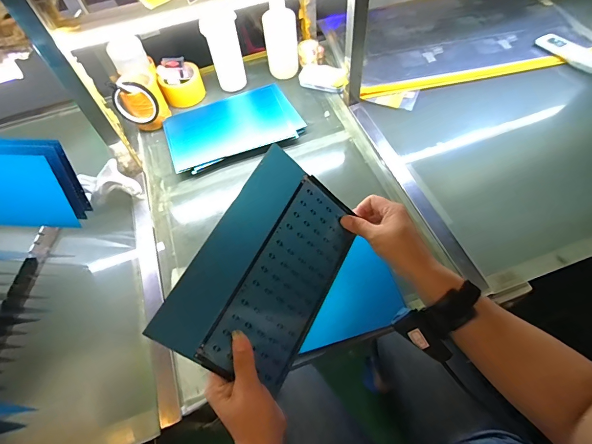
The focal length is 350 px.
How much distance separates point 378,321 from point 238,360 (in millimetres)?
273

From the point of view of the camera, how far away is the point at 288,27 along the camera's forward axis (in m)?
0.775

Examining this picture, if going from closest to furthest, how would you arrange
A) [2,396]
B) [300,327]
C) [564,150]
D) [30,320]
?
1. [300,327]
2. [2,396]
3. [30,320]
4. [564,150]

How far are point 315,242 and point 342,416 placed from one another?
14.75 inches

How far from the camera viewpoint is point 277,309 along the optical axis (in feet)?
1.338

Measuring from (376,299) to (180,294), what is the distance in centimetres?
32.9

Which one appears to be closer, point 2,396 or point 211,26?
point 2,396

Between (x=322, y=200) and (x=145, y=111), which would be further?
(x=145, y=111)

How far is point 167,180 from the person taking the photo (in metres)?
0.721

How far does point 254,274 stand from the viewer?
15.71 inches

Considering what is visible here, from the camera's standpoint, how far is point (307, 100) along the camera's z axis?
2.714 ft

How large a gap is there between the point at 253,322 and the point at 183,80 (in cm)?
64.5

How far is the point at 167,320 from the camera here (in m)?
0.344

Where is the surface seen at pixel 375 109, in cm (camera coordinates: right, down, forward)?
(18.5, -26.3, 80.6)

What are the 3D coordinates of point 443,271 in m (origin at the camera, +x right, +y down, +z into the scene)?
(0.172, 0.058, 0.404)

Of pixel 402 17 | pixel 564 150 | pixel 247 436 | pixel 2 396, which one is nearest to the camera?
pixel 247 436

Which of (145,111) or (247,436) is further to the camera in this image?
(145,111)

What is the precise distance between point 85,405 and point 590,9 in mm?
1686

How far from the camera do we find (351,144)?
2.445 ft

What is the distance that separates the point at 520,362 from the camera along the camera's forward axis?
1.148 ft

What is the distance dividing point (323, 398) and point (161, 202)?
0.486 m

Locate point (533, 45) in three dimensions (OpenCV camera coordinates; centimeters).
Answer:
(62.9, -46.8, 91.5)

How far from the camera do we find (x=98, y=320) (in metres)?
0.593
